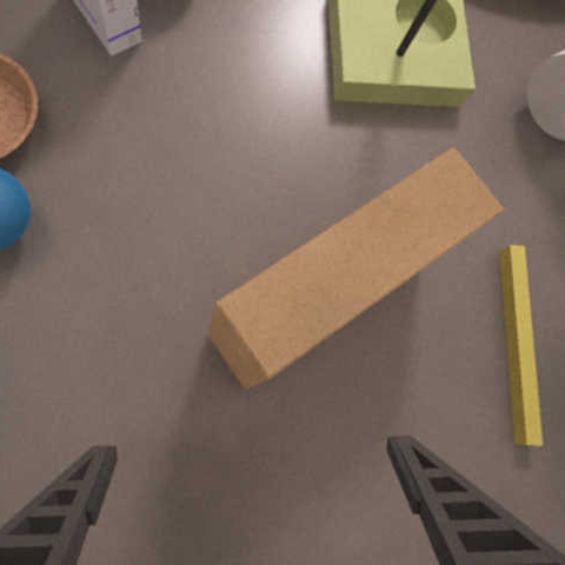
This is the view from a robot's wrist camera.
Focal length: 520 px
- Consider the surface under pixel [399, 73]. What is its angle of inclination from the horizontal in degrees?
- 0 deg.
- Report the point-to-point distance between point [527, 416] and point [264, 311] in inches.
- 6.3 inches.
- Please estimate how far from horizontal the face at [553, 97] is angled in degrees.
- 90 deg.
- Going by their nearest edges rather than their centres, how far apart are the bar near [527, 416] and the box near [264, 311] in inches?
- 1.8 inches.
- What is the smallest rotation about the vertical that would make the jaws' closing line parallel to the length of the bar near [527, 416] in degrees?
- 86 deg.
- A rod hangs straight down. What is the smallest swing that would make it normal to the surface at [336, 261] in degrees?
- 0 deg.
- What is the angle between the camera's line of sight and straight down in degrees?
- 17 deg.
